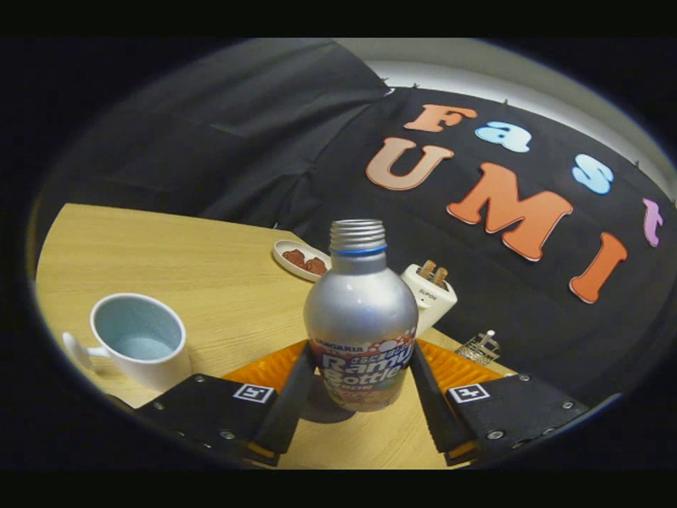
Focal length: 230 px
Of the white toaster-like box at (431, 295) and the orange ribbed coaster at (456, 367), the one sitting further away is the white toaster-like box.
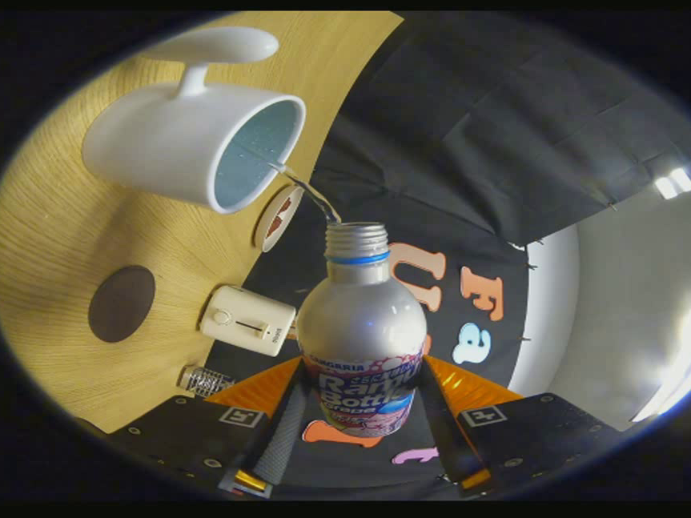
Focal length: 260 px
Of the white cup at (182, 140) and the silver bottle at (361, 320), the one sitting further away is the silver bottle.
